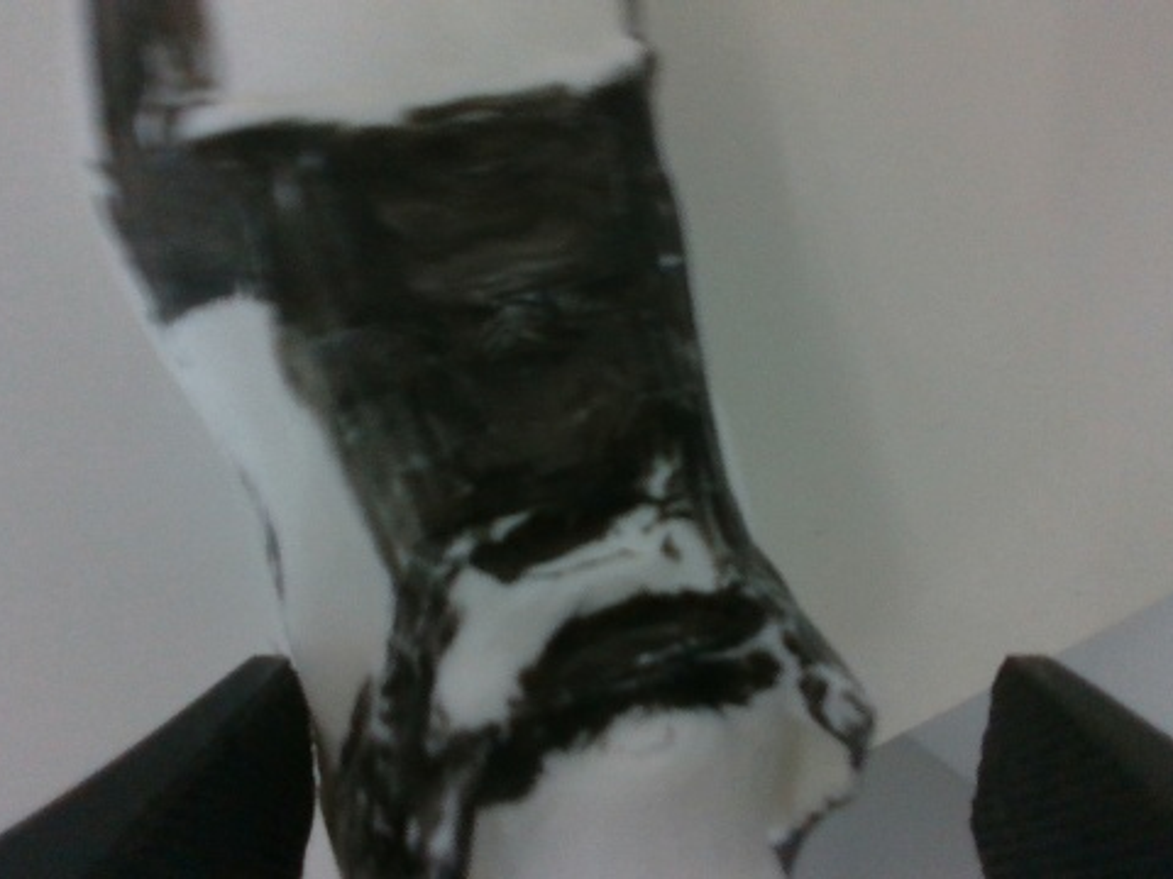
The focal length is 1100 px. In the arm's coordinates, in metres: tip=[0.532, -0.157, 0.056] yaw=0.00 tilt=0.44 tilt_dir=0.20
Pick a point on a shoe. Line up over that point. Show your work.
Shoe: at (499, 440)
Where the gripper would land: (657, 731)
Error right in the image ≈ -0.022 m
Error up in the image ≈ 0.038 m
Image right, in the arm's axes = (cos(yaw), sin(yaw)) = (cos(0.00), sin(0.00)) = (1.000, 0.000)
Image up, in the arm's axes = (-sin(yaw), cos(yaw)) = (0.000, 1.000)
Move = error right × image right + error up × image up = -0.022 × (1.000, 0.000) + 0.038 × (0.000, 1.000) = (-0.022, 0.038) m
Target = tip + move = (0.532, -0.157) + (-0.022, 0.038) = (0.510, -0.119) m
Distance to move = √((-0.022)² + 0.038²) = 0.044 m
Lined up already (within 0.02 m)? 0.044 ≥ 0.02, so no
